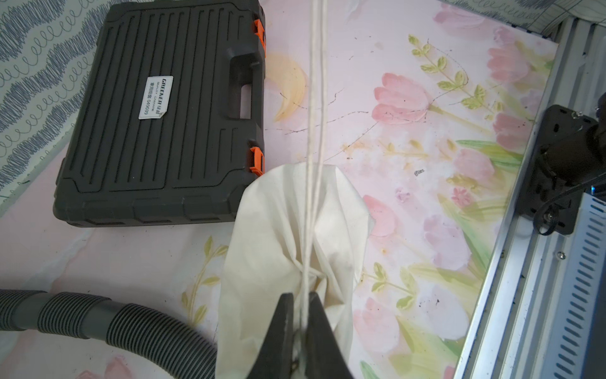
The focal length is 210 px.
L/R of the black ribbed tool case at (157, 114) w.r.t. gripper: Left.
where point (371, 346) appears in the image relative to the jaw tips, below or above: Below.
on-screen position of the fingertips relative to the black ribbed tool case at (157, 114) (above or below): Below.
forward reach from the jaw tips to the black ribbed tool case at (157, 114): 10.1 inches.
